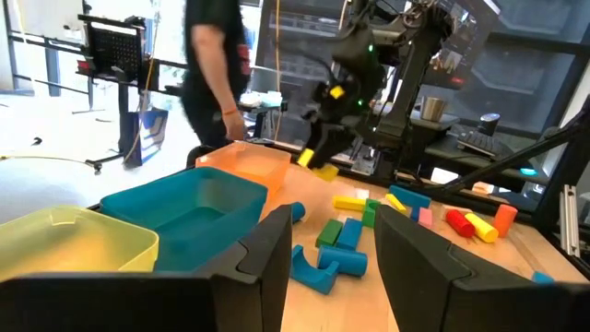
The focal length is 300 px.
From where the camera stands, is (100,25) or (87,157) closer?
(100,25)

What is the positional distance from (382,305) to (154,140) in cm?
300.4

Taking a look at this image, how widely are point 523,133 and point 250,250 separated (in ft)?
14.228

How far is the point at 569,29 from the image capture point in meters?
3.186

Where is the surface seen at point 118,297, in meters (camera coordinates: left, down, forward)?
(0.022, 0.015, 0.036)

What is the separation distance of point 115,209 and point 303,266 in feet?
0.764

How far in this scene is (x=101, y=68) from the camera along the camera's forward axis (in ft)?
7.268

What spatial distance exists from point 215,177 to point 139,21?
7.511 feet

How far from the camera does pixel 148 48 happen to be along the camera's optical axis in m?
2.256

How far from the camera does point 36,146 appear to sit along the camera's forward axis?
8.671 ft

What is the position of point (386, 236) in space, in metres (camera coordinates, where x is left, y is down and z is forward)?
(-0.027, 0.020, 0.089)

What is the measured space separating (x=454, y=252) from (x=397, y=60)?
49.7 centimetres

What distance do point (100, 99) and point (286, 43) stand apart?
2368mm

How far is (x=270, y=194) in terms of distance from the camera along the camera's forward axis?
1.846 ft

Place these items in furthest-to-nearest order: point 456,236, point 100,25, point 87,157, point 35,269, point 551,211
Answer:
point 87,157, point 100,25, point 551,211, point 456,236, point 35,269

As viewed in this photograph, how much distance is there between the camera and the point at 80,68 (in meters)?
2.247

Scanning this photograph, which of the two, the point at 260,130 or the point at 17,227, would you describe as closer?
the point at 17,227

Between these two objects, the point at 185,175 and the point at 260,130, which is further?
the point at 260,130

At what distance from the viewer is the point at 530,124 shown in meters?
3.452

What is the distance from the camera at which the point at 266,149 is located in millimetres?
655

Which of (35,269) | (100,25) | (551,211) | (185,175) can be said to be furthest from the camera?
(100,25)

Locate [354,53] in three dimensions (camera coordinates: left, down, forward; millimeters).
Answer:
(-82, -167, 431)

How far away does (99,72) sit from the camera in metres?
2.225
